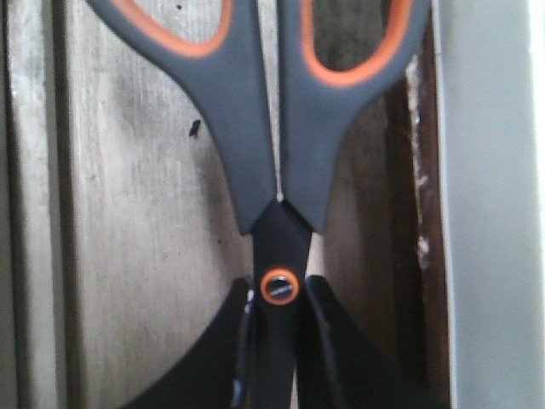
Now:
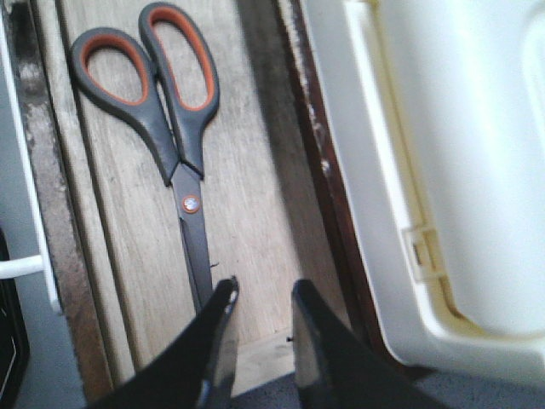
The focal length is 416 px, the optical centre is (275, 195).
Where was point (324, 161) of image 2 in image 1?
[422, 241]
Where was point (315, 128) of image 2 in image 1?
[419, 183]
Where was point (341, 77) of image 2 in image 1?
[493, 113]
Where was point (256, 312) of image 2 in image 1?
hidden
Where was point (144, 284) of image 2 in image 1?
[111, 333]
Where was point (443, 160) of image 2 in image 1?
out of view
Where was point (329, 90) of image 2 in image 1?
[459, 128]
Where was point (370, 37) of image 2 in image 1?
out of view
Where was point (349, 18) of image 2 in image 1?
[543, 16]
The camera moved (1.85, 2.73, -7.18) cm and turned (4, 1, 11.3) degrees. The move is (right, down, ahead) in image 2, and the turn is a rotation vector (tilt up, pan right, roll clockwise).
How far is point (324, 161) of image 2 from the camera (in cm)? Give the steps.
Match in image 1: (422, 241)
Lens distortion: small
Without the rotation = (422, 241) rotated by (-4, -1, -11.3) degrees = (424, 241)
Disparity in x = 424 − 324 = 100 px
Pixels from centre = 424 − 275 = 149 px
Depth = (focal length × move right − pixels from centre × move ahead) ÷ disparity = (416 × 1.85 − 149 × (-7.18)) ÷ 100 = (769.6 − (-1069.82)) ÷ 100 = 1839.42 ÷ 100 = 18.4 cm
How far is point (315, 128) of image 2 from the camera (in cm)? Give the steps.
Match in image 1: (419, 183)
Lens distortion: small
Without the rotation = (419, 183) rotated by (-4, -1, -11.3) degrees = (408, 185)
Disparity in x = 408 − 315 = 93 px
Pixels from centre = 408 − 275 = 133 px
Depth = (focal length × move right − pixels from centre × move ahead) ÷ disparity = (416 × 1.85 − 133 × (-7.18)) ÷ 93 = (769.6 − (-954.94)) ÷ 93 = 1724.54 ÷ 93 = 18.5 cm
